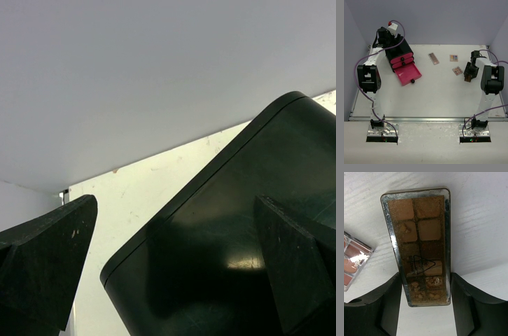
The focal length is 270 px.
Prompt: How far must the fingertips go to be at the black chest at (221, 203) (millimeters)? Answer in JSON.
Response: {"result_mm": 29}

